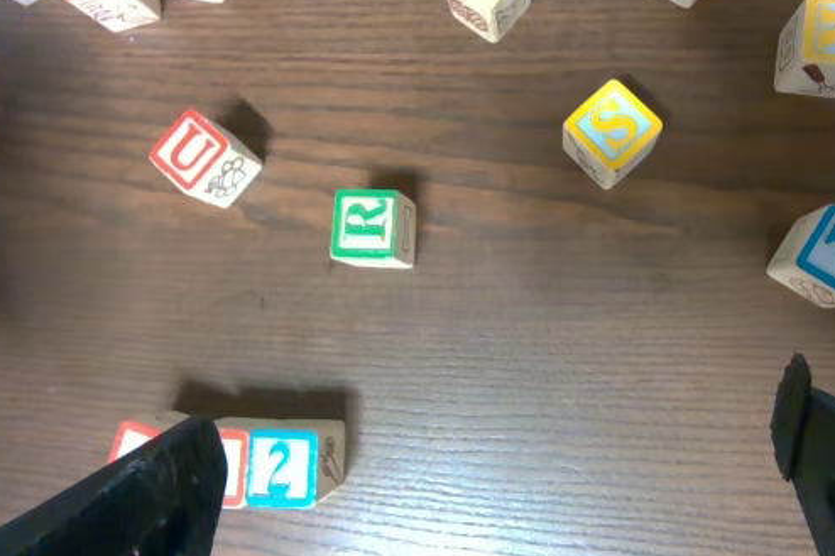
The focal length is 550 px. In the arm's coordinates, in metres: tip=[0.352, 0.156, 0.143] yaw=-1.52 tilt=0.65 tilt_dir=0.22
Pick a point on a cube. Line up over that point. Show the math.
Cube: pixel (376, 217)
Where the gripper would land: (532, 401)
Gap right in the image ≈ -0.063 m
Gap up in the image ≈ 0.076 m
Image right, in the arm's axes = (cos(yaw), sin(yaw)) = (cos(-1.52), sin(-1.52)) = (0.051, -0.999)
Image up, in the arm's axes = (-sin(yaw), cos(yaw)) = (0.999, 0.051)
Move = gap right × image right + gap up × image up = -0.063 × (0.051, -0.999) + 0.076 × (0.999, 0.051) = (0.073, 0.067) m
New position = tip + move = (0.352, 0.156) + (0.073, 0.067) = (0.425, 0.223) m
Length of the move = √(0.073² + 0.067²) = 0.099 m
Lined up before the move (within 0.02 m)? 0.099 ≥ 0.02, so no
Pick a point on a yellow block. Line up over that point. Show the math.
Yellow block: pixel (612, 124)
Where the gripper would land: (532, 401)
Gap right in the image ≈ 0.037 m
Gap up in the image ≈ 0.113 m
Image right, in the arm's axes = (cos(yaw), sin(yaw)) = (cos(-1.52), sin(-1.52)) = (0.051, -0.999)
Image up, in the arm's axes = (-sin(yaw), cos(yaw)) = (0.999, 0.051)
Move = gap right × image right + gap up × image up = 0.037 × (0.051, -0.999) + 0.113 × (0.999, 0.051) = (0.115, -0.031) m
New position = tip + move = (0.352, 0.156) + (0.115, -0.031) = (0.467, 0.125) m
Length of the move = √(0.115² + (-0.031)²) = 0.119 m
Lined up before the move (within 0.02 m)? 0.119 ≥ 0.02, so no
